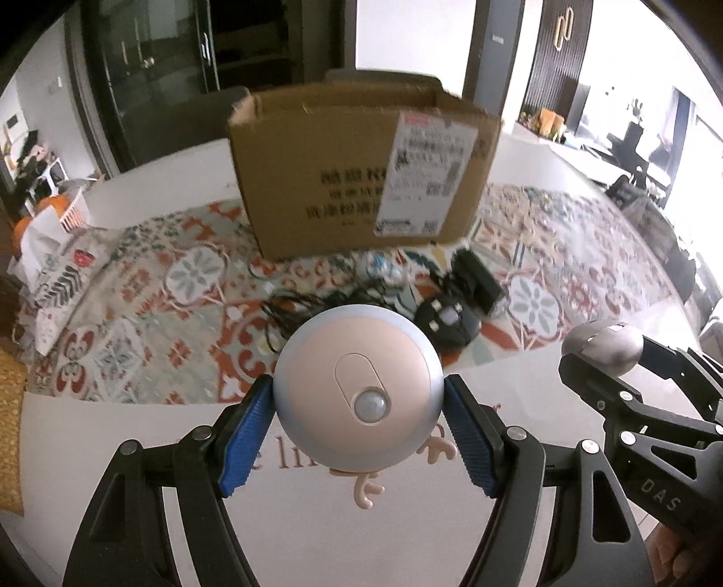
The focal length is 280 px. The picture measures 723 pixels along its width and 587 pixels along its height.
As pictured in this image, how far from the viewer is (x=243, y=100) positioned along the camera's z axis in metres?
0.207

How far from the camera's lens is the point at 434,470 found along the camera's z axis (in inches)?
6.94

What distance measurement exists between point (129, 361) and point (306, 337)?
0.245 m

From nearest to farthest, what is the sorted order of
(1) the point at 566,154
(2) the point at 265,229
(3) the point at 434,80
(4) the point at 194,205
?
(2) the point at 265,229, (4) the point at 194,205, (3) the point at 434,80, (1) the point at 566,154

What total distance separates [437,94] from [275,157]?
0.239m

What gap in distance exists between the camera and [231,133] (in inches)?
6.28

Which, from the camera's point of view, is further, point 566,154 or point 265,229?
point 566,154

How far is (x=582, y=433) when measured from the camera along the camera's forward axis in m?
0.181

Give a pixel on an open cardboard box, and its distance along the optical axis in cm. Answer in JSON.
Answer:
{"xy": [362, 177], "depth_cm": 21.6}

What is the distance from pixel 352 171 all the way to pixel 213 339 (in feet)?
0.633

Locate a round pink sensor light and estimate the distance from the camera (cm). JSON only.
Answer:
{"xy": [358, 383], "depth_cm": 9.6}

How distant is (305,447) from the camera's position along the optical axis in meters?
0.096

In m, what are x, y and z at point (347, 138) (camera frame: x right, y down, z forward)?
(-0.008, -0.128, 0.184)

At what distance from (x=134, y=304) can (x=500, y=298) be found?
39.5 cm

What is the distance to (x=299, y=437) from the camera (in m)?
0.096

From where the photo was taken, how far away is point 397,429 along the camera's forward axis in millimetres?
93

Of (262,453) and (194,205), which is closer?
(262,453)

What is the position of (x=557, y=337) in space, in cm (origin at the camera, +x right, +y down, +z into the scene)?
(21.2, 3.3, 23.9)

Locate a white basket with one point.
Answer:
(68,212)

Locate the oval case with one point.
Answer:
(603, 347)

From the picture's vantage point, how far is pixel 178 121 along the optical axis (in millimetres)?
480
